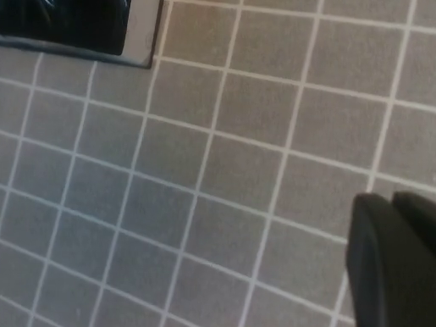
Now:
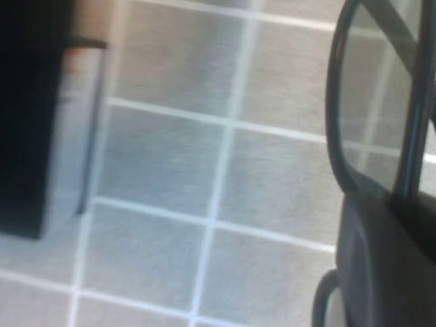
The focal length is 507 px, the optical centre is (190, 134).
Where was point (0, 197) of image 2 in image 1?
[110, 25]
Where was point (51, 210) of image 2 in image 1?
[134, 37]
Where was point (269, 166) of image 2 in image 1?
[263, 30]
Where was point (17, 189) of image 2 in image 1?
[119, 20]
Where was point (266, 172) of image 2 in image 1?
[261, 34]
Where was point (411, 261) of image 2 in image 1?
on the gripper
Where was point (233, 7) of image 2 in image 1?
out of view
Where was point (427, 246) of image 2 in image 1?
on the gripper
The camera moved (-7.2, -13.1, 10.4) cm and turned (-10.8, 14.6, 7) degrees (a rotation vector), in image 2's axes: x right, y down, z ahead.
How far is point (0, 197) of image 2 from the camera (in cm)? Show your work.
In image 1: (110, 25)
Lens distortion: small
With the camera's turn undone = (110, 25) rotated by (10.8, -14.6, -7) degrees = (-63, -74)
Shift in y = -74 − 197 = -271 px
Pixels from centre = -74 − 134 = -208 px
Depth = (focal length × move down − pixels from centre × move ahead) ÷ shift = (507 × (-13.1) − (-208) × 10.4) ÷ (-271) = (-6641.7 − (-2163.2)) ÷ (-271) = -4478.5 ÷ (-271) = 16.5 cm
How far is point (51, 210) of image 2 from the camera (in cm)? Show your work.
In image 1: (134, 37)
Lens distortion: small
With the camera's turn undone = (134, 37) rotated by (10.8, -14.6, -7) degrees = (-31, -61)
Shift in y = -61 − 210 = -271 px
Pixels from centre = -61 − 134 = -195 px
Depth = (focal length × move down − pixels from centre × move ahead) ÷ shift = (507 × (-13.1) − (-195) × 10.4) ÷ (-271) = (-6641.7 − (-2028)) ÷ (-271) = -4613.7 ÷ (-271) = 17.0 cm
